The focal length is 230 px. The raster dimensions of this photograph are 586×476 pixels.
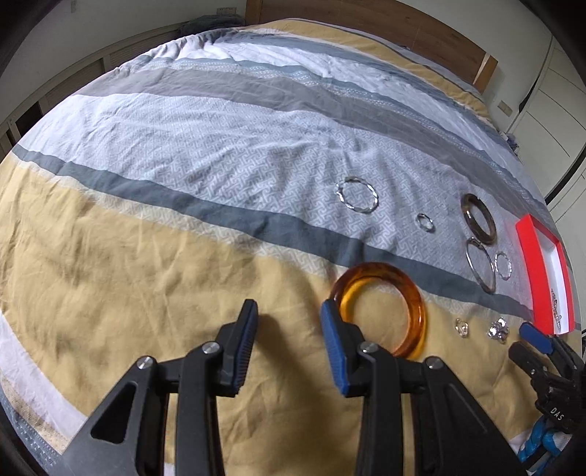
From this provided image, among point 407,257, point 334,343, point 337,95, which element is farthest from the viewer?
point 337,95

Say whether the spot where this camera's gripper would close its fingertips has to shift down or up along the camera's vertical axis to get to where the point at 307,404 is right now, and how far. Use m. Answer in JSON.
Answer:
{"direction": "down", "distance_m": 0.055}

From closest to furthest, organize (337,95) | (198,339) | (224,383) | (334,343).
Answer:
(224,383) < (334,343) < (198,339) < (337,95)

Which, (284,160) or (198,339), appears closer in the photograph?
(198,339)

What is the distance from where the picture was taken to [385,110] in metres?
0.33

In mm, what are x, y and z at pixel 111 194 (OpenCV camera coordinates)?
(-162, -48, 153)

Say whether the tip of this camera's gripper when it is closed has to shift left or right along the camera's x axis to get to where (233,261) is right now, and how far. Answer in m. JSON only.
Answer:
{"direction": "left", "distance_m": 0.037}

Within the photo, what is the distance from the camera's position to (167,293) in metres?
0.13

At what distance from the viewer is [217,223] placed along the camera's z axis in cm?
15.8

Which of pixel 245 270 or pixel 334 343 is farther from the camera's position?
pixel 245 270

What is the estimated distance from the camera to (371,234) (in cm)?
17.3

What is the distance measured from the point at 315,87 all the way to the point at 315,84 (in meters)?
0.02

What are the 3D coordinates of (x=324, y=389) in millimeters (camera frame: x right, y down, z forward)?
(20, 82, 110)

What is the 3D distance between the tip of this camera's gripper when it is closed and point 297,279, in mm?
22

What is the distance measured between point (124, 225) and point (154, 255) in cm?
4.3

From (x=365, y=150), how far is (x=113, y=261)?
0.882ft

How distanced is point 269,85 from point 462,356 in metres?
0.44

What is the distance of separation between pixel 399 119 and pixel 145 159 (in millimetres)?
390

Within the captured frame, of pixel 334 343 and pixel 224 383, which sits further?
pixel 334 343

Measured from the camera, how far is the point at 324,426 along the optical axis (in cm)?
9.8

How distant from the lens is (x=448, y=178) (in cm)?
24.3

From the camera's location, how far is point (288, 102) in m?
0.28

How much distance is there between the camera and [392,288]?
6.02 inches

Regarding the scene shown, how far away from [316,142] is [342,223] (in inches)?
4.25

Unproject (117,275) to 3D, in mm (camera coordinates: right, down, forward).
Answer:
(-122, 21, 123)

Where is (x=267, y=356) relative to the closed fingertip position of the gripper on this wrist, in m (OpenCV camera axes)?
(-0.013, 0.028, -0.014)

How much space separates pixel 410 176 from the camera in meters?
0.23
